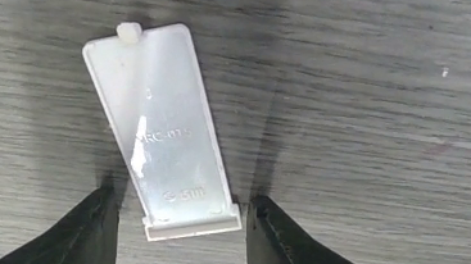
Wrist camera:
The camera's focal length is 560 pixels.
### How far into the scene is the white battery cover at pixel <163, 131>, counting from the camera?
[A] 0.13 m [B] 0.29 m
A

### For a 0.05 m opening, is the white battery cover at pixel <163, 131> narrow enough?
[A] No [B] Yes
B

